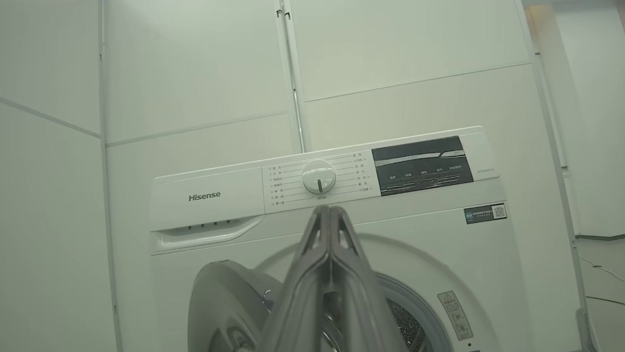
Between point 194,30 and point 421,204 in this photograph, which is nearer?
point 421,204

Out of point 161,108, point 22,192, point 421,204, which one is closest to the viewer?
point 421,204

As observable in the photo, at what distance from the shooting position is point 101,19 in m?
1.021

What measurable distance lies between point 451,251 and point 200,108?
884 millimetres

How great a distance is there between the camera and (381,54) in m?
0.892

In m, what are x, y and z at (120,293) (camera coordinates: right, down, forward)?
(-0.673, 0.413, 0.942)

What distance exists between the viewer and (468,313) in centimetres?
37.3

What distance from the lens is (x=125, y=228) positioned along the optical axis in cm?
96.0

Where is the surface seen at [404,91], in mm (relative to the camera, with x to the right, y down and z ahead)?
(305, -279, 885)

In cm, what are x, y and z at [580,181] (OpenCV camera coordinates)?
(228.1, 4.5, 211.6)

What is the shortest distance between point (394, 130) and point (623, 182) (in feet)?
8.050

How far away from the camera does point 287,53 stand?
3.015ft

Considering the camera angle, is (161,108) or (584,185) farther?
(584,185)

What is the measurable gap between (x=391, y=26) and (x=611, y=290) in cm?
172.6

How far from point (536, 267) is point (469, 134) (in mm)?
823

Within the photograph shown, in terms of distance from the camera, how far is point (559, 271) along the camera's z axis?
86.5cm

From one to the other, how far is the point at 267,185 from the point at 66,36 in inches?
38.93

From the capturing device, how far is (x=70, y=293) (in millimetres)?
819

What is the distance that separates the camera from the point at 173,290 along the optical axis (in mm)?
396

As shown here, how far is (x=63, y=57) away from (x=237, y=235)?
946mm

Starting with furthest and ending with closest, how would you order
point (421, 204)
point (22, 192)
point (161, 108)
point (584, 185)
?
1. point (584, 185)
2. point (161, 108)
3. point (22, 192)
4. point (421, 204)

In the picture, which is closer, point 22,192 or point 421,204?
point 421,204

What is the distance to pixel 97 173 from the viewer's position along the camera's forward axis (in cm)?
95.0
